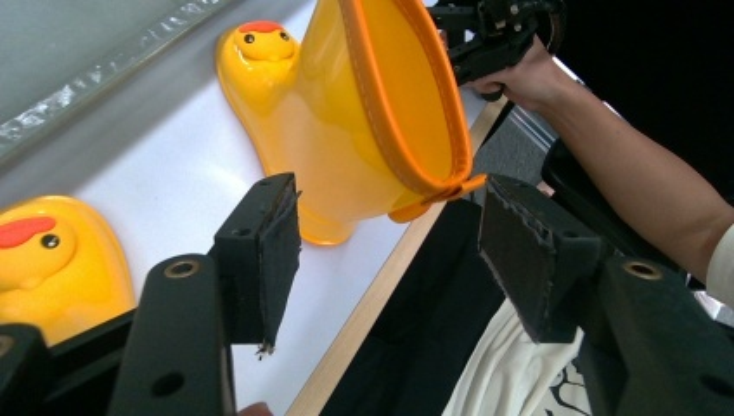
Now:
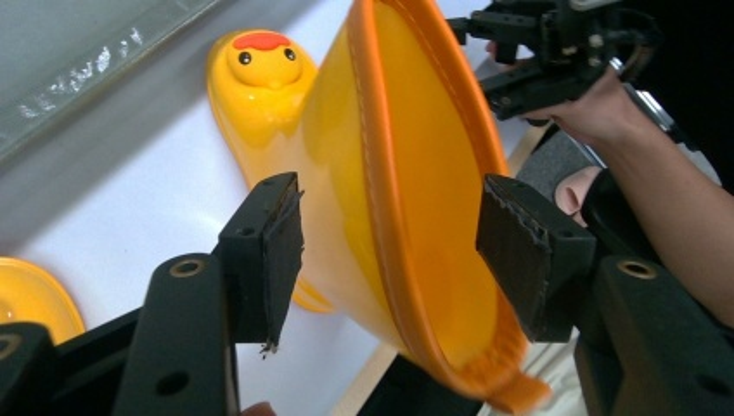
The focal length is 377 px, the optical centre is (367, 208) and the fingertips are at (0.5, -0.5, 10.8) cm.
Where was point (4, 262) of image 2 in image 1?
[61, 199]
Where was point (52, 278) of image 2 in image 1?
[98, 215]
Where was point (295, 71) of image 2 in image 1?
[289, 50]
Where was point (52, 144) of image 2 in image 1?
[92, 116]
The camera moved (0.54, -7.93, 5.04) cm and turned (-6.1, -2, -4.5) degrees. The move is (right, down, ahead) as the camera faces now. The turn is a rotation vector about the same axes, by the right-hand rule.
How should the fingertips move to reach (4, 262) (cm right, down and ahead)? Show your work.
Match in image 1: (61, 199)
Lens distortion: small
With the camera's turn undone = (61, 199) rotated by (6.1, 2, 4.5) degrees = (82, 136)
Shift in y = 136 - 262 = -126 px
Pixels from centre = 136 - 208 = -72 px
Depth = (focal length * move down - pixels from centre * move ahead) / shift = (377 * (-7.93) - (-72) * 5.04) / (-126) = (-2989.61 - (-362.88)) / (-126) = -2626.73 / (-126) = 20.8 cm
Right of the camera: about -20.2 cm
Down from the camera: about 3.0 cm
From the fingertips = (right, down, depth) - fingertips = (-20.2, 3.0, 20.8) - (0.5, -0.5, 10.8) = (-20.7, 3.5, 10.0) cm
Would the fingertips close on that exact spot? no
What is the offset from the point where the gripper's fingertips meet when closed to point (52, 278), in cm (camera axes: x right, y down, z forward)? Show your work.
Match in image 1: (98, 215)
Lens distortion: small
With the camera's turn undone = (98, 215) rotated by (6.1, 2, 4.5) degrees = (118, 155)
Shift in y = 155 - 278 = -123 px
Pixels from centre = 155 - 208 = -53 px
Depth = (focal length * move down - pixels from centre * move ahead) / shift = (377 * (-7.93) - (-53) * 5.04) / (-123) = (-2989.61 - (-267.12)) / (-123) = -2722.49 / (-123) = 22.1 cm
Right of the camera = (x - centre x) * depth / focal length = (52 - 367) * 22.1 / 377 = -18.5 cm
Down from the camera = (y - centre y) * depth / focal length = (278 - 208) * 22.1 / 377 = 4.1 cm
From the fingertips = (right, down, depth) - fingertips = (-18.5, 4.1, 22.1) - (0.5, -0.5, 10.8) = (-19.0, 4.6, 11.3) cm
Would the fingertips close on that exact spot? no
